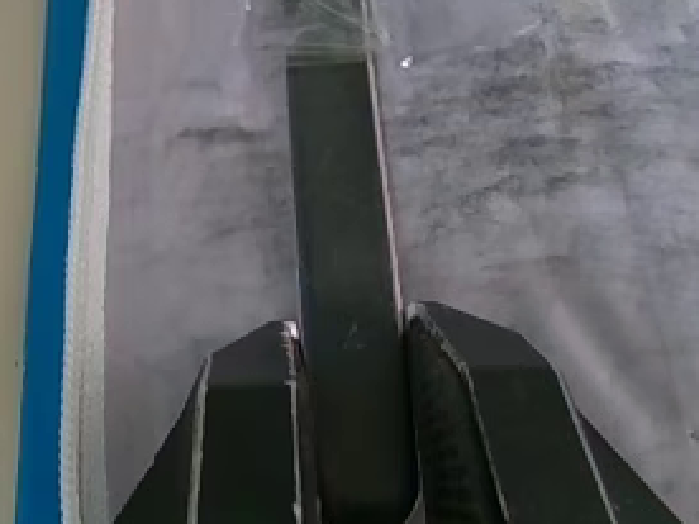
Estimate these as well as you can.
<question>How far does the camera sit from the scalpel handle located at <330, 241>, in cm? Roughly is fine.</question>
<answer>Estimated at 11 centimetres.</answer>
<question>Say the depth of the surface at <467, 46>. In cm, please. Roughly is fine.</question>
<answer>Approximately 12 centimetres.</answer>
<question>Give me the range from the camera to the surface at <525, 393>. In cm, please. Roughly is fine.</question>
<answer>8 centimetres, roughly.</answer>
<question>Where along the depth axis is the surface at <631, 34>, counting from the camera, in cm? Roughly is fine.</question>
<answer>The surface at <631, 34> sits about 12 centimetres away.</answer>
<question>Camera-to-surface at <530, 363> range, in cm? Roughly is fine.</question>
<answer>9 centimetres.</answer>
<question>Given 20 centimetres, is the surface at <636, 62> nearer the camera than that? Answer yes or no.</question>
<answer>Yes.</answer>
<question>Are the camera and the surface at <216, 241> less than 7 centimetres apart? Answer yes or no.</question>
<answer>No.</answer>
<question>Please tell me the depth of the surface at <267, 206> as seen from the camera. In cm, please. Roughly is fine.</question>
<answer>It's about 11 centimetres away.</answer>
